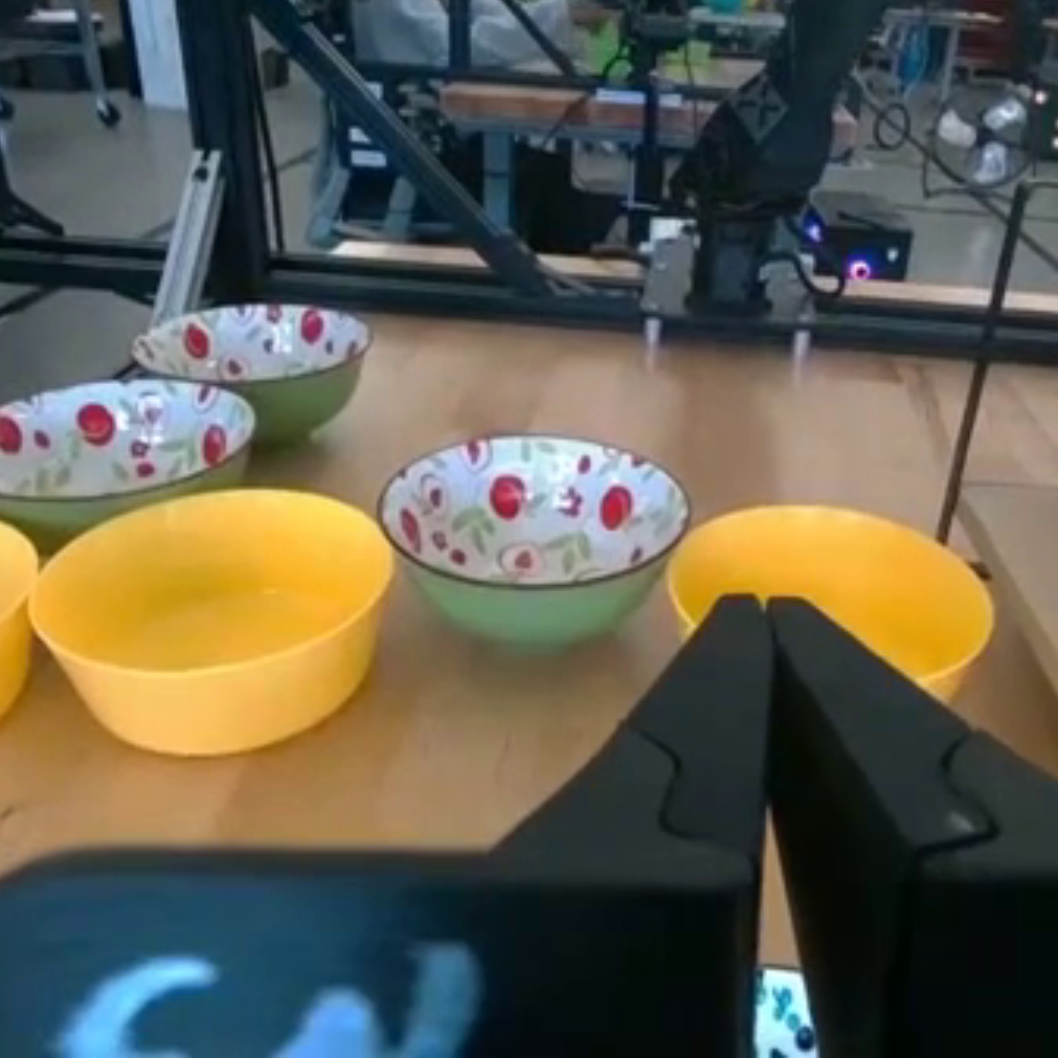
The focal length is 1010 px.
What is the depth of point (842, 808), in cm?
7.4
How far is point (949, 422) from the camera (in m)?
0.64
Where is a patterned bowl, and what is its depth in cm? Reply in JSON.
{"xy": [535, 522], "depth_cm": 44.8}
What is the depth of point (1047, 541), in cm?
43.0
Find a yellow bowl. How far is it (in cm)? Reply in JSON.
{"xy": [208, 604], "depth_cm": 41.4}
